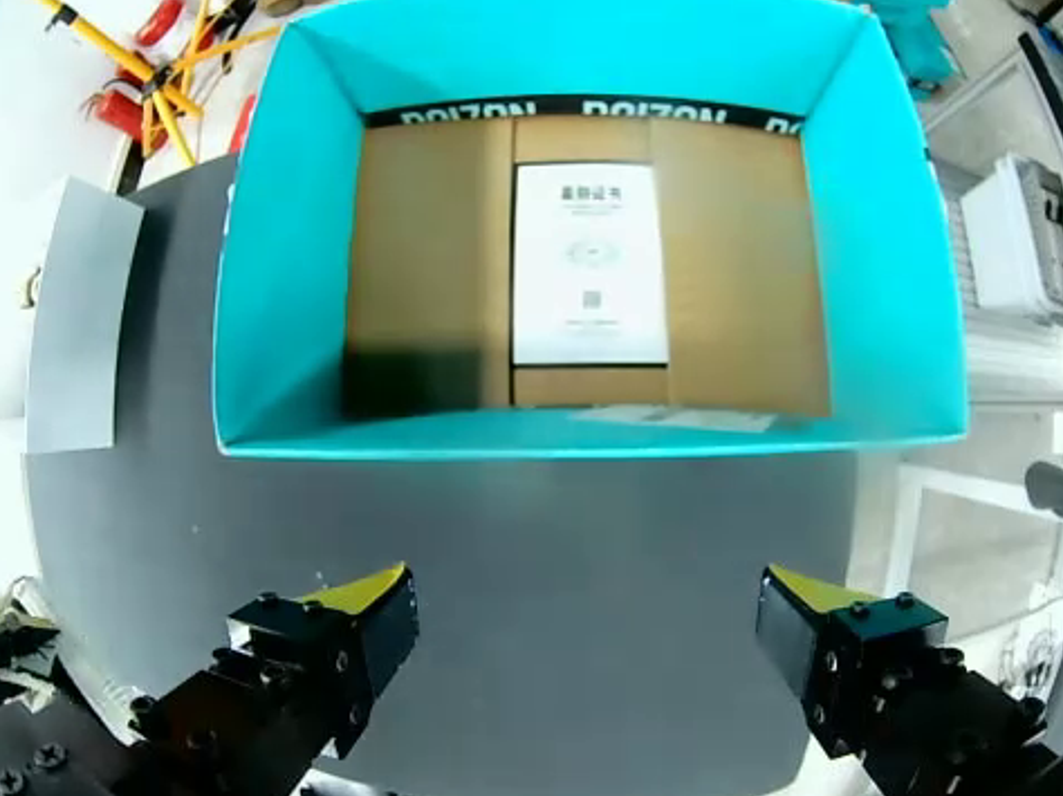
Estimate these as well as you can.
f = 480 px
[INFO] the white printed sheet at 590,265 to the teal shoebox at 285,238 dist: 22.3 centimetres.
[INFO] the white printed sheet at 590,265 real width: 11.5 centimetres.
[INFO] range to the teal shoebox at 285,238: 24.9 centimetres.
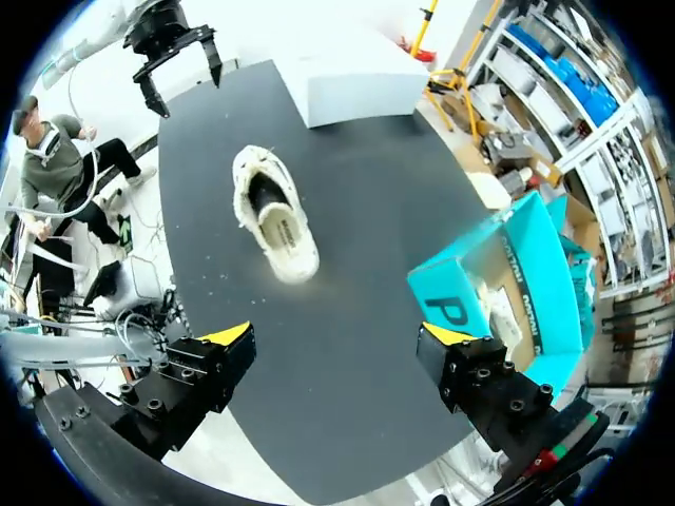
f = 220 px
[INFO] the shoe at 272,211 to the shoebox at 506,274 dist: 50.5 centimetres.
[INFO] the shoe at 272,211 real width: 9.0 centimetres.
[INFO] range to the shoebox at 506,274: 40.5 centimetres.
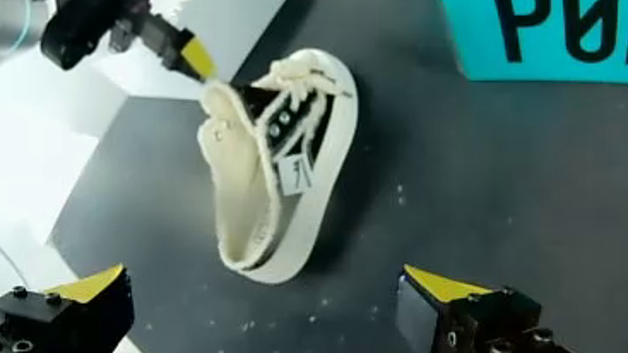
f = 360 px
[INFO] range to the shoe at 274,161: 30.3 centimetres.
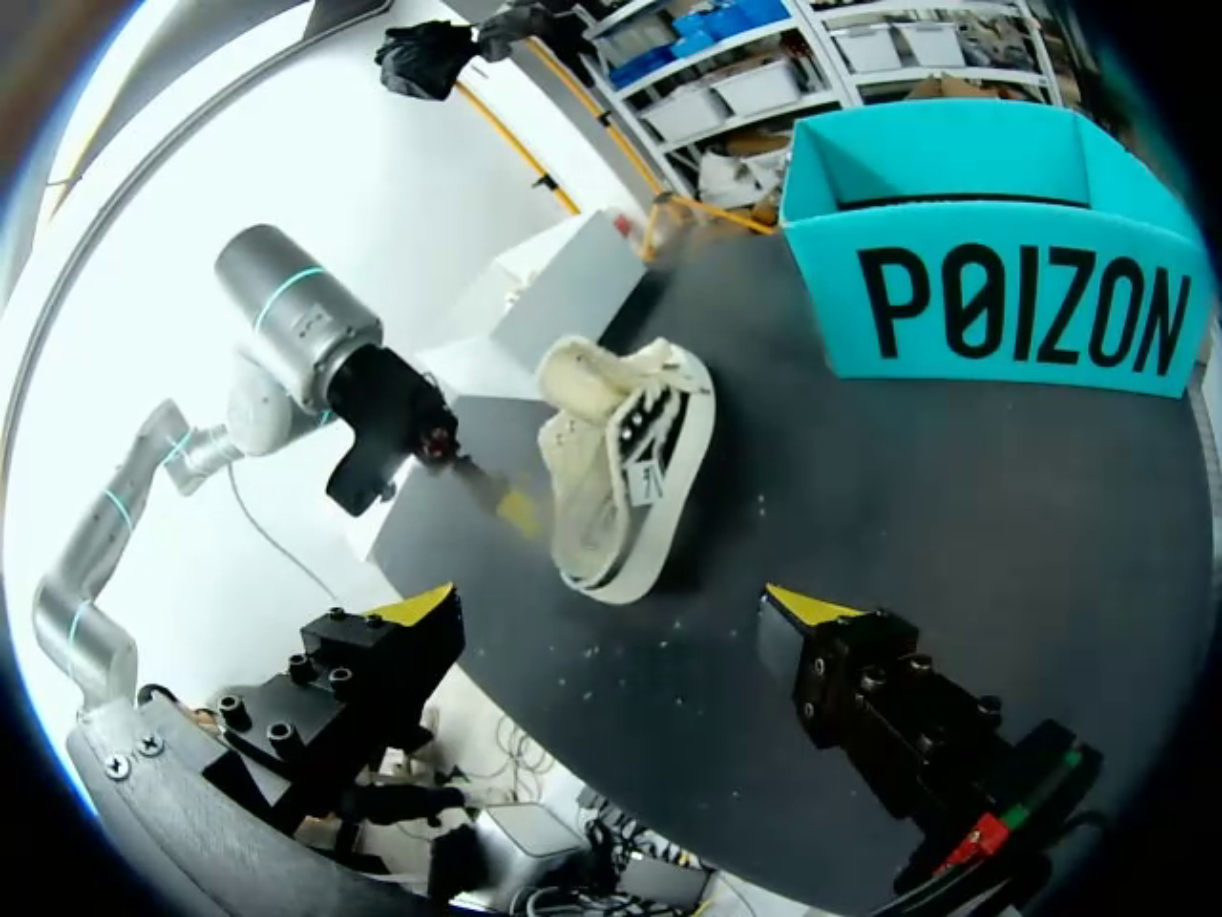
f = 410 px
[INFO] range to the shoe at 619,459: 29.8 centimetres.
